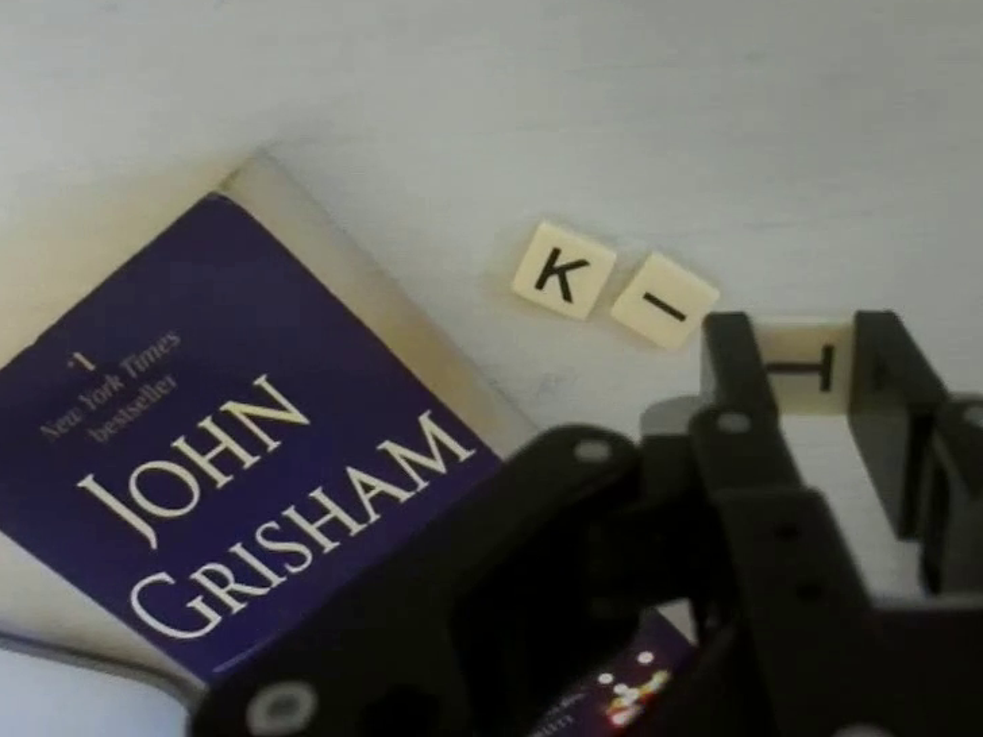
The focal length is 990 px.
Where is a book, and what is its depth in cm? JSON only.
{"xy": [242, 421], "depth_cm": 20.3}
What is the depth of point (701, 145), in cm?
20.6
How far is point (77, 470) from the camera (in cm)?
20.8
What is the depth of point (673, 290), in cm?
22.0
